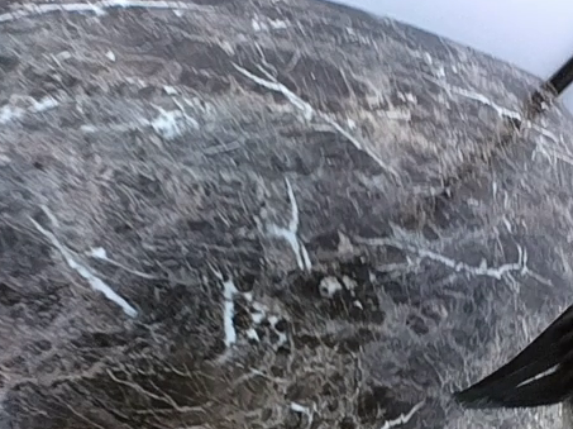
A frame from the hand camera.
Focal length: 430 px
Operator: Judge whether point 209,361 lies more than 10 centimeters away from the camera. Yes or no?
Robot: Yes.
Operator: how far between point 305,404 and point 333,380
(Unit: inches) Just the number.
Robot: 0.9
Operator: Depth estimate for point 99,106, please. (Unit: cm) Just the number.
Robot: 28.4
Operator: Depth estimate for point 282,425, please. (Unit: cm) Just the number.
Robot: 21.5
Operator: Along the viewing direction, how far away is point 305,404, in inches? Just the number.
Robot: 8.9
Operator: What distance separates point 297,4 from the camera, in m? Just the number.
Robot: 0.460
